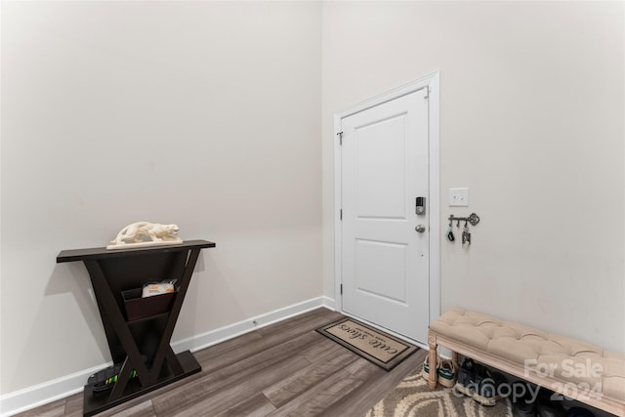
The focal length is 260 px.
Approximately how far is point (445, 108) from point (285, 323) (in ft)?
7.50

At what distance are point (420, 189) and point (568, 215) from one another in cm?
86

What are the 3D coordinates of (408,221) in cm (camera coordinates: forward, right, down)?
(216, 79, 10)

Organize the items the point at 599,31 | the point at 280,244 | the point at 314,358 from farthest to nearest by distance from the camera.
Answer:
the point at 280,244 > the point at 314,358 > the point at 599,31

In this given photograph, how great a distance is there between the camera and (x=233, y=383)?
1.68m

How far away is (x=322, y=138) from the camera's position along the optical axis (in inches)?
116

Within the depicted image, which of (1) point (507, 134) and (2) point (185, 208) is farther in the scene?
(2) point (185, 208)

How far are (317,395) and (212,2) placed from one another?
117 inches

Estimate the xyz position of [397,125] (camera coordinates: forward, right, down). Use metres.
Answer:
(2.22, 0.72, -0.70)

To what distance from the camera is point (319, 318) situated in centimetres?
262

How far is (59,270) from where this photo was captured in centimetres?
157

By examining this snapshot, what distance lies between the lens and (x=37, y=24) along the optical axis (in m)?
1.52

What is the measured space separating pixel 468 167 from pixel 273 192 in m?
1.62

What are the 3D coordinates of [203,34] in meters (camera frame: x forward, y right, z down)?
(2.11, -0.87, -1.39)

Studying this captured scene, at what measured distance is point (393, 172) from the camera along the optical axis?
2273mm

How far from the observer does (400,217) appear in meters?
2.22

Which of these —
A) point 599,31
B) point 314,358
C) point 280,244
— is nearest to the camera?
point 599,31

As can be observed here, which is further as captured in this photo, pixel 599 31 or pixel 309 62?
pixel 309 62

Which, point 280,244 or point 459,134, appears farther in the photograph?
point 280,244

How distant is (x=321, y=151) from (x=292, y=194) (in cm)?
64

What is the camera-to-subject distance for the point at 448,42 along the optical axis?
6.25 feet

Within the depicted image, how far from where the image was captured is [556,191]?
148 cm

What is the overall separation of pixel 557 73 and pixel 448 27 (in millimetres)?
802
